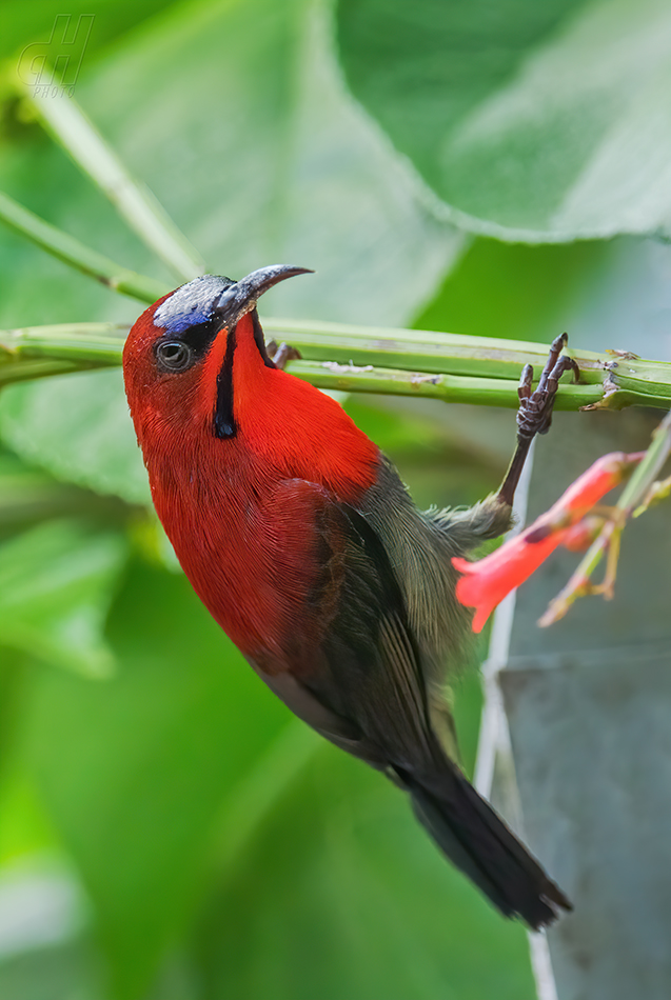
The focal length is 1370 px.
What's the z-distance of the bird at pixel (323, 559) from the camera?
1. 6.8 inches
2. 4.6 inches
1
